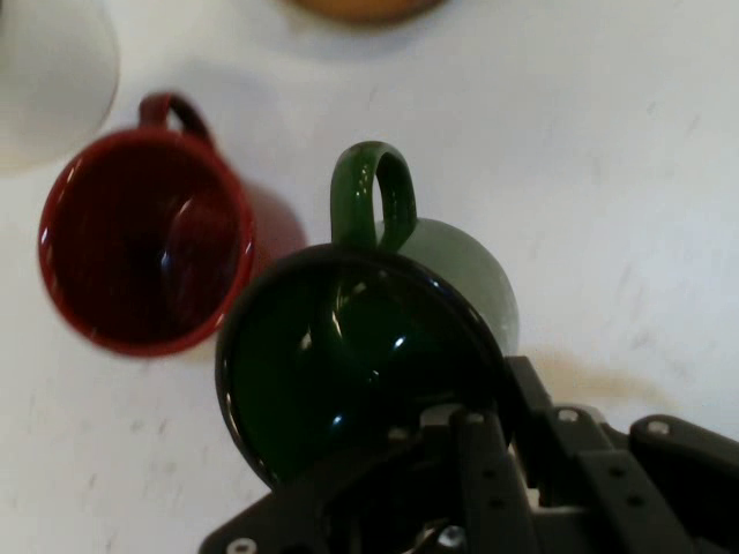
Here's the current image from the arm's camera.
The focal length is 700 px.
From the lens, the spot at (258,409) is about 20.6 cm away.
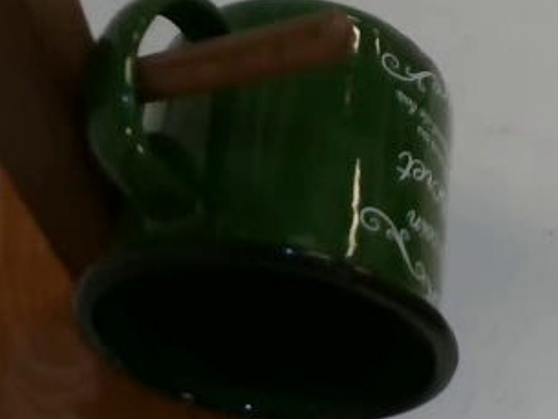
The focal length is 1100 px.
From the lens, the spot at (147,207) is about 23.5 cm away.
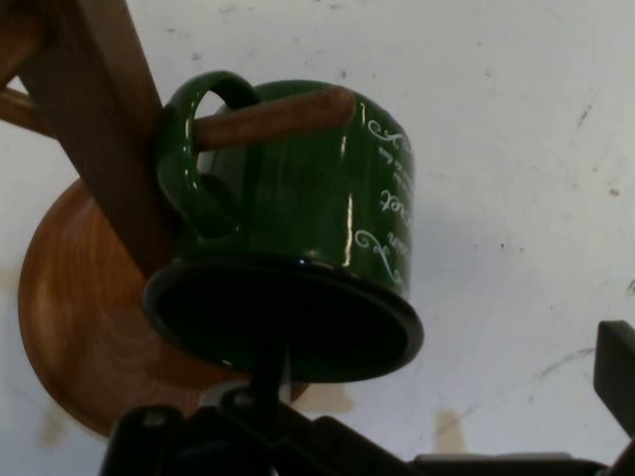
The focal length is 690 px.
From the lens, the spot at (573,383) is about 31.7 cm away.
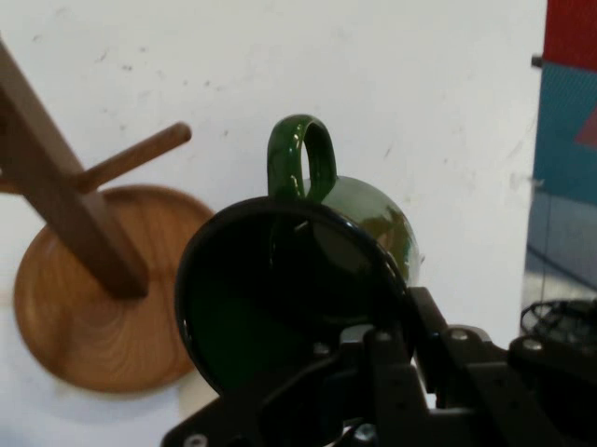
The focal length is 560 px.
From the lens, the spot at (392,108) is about 46.6 cm away.
